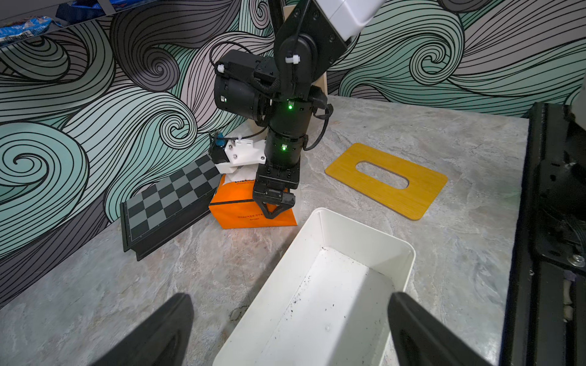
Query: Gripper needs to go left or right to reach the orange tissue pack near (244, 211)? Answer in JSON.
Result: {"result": "left"}
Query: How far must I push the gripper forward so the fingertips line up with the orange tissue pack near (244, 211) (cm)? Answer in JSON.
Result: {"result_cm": 25.2}
